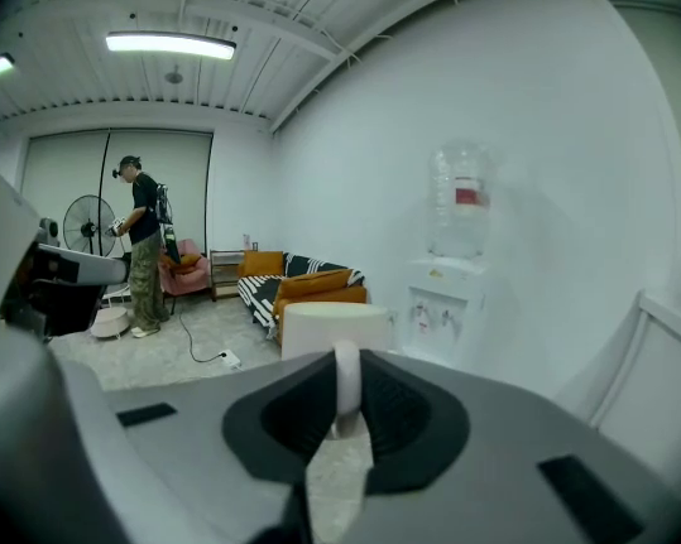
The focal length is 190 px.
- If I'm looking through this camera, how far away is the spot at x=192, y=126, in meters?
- 2.102 meters
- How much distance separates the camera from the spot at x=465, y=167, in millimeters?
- 554 millimeters
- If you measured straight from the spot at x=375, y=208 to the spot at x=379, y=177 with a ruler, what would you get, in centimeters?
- 23.5 centimeters
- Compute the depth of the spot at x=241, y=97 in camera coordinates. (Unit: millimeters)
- 2034 millimeters
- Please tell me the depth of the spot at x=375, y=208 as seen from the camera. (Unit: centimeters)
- 133.1 centimeters
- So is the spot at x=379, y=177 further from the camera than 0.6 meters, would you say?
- Yep
